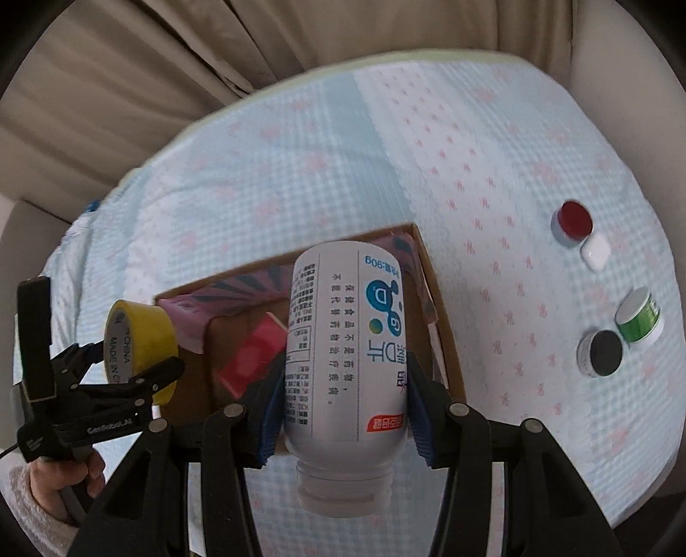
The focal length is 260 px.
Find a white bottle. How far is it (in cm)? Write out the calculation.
Pixel: (343, 343)
Endpoints: (284, 378), (407, 380)
Size in the image = √((407 - 284)² + (380 - 378)²) = 123 px
Physical size ≈ 5.0 cm
Depth = focal length · physical size / size in the image = 260 · 5.0 / 123 = 10.6 cm
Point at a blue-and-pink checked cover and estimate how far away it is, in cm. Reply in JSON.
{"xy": [515, 172], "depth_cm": 28.4}
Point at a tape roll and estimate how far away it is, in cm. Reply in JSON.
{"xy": [142, 343], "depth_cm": 15.7}
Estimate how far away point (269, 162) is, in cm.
38.8
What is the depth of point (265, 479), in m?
0.26
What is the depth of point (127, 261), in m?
0.44
